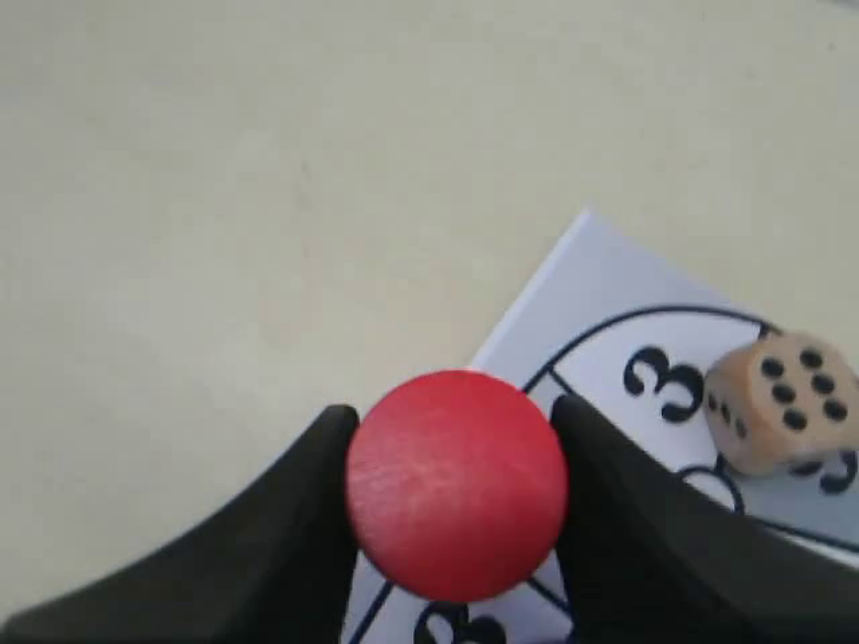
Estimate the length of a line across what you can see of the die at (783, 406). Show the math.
Physical size ≈ 3.1 cm
Opposite edges: (764, 339), (800, 462)
Size in the image = √((800 − 764)² + (462 − 339)²) = 128 px
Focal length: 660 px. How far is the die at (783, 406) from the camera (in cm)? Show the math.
Distance from the camera = focal length × physical size / size in the image = 660 × 3.1 / 128 = 16.0 cm
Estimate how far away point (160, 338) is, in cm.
21.8
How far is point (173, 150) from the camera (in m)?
0.251
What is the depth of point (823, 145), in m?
0.227
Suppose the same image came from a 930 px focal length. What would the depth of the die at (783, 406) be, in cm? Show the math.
Distance from the camera = focal length × physical size / size in the image = 930 × 3.1 / 128 = 22.5 cm
